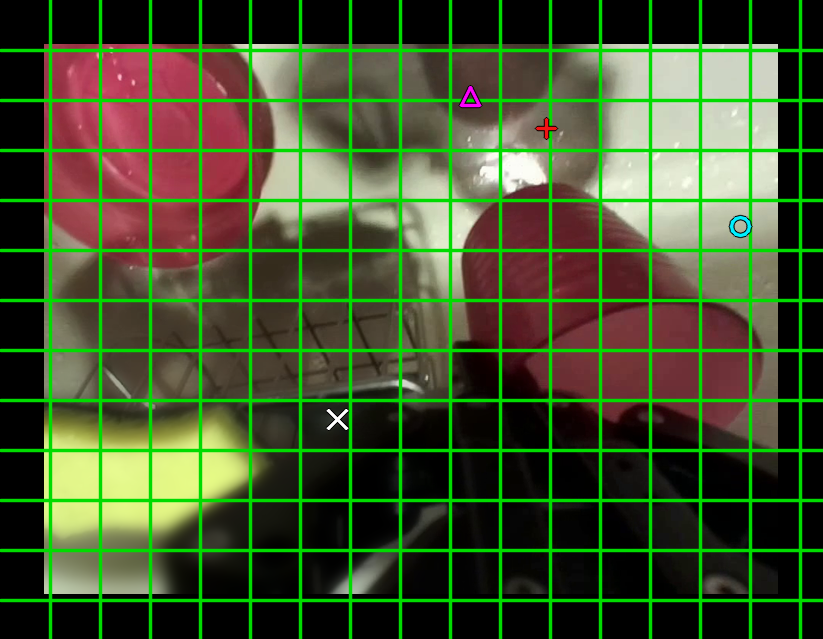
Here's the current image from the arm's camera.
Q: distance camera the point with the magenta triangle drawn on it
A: 11.0in.
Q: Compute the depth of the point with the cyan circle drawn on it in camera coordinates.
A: 12.5in.
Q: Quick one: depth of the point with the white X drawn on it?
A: 8.5in.
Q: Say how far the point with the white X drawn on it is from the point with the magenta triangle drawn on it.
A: 6.7in.
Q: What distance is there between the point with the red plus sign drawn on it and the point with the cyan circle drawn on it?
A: 4.9in.
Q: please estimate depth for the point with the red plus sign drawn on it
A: 11.3in.
